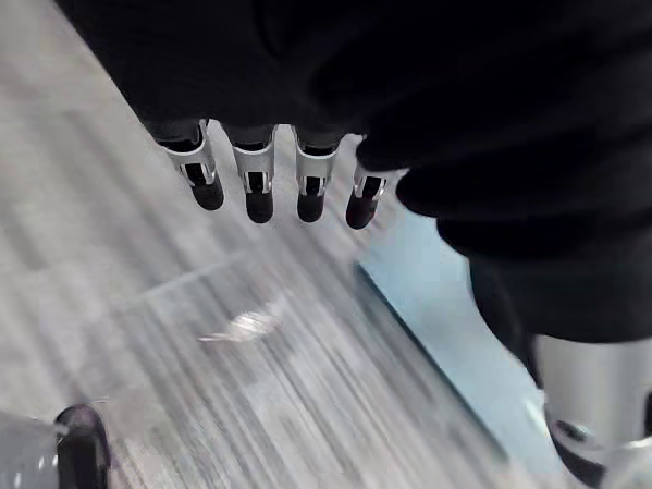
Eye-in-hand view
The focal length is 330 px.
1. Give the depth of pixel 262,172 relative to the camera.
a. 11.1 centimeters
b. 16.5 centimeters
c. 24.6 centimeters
b.
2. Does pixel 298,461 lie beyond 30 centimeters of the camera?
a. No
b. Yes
b.
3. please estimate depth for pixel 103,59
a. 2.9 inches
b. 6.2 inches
a.
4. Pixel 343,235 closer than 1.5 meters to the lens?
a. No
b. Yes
b.
